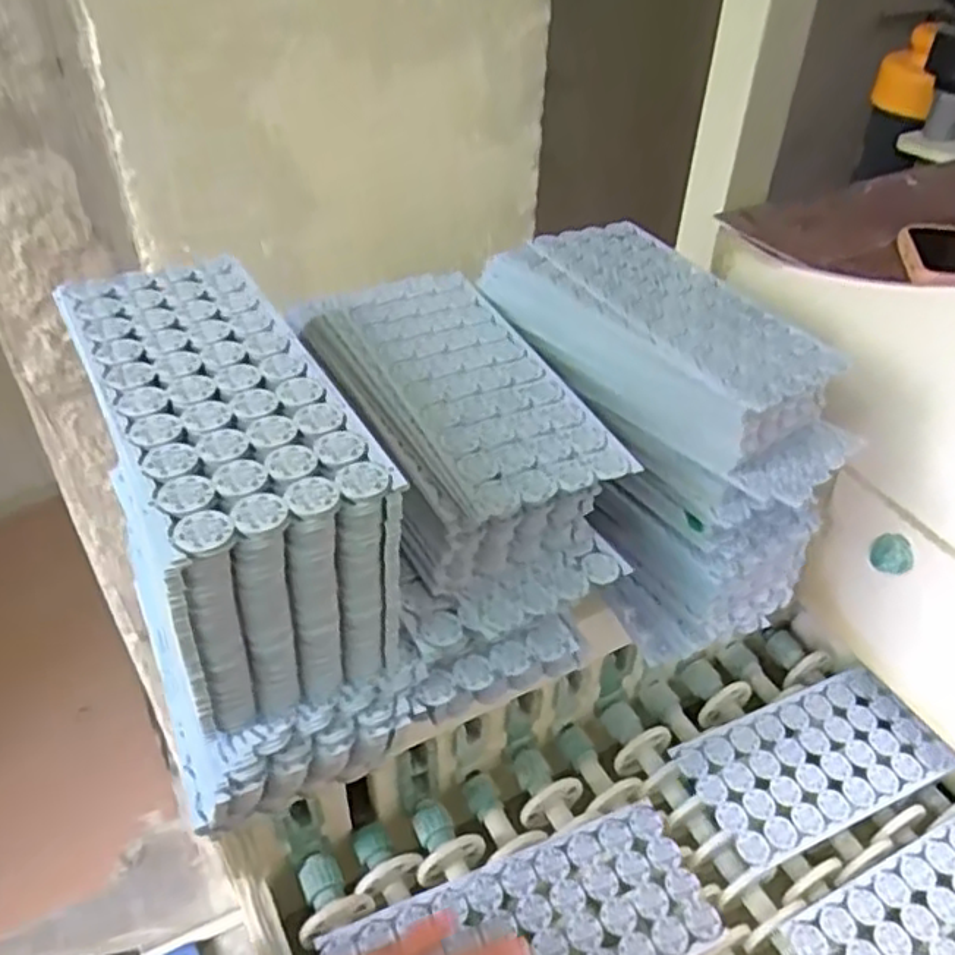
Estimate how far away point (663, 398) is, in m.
0.441
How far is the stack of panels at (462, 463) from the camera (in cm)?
43.7
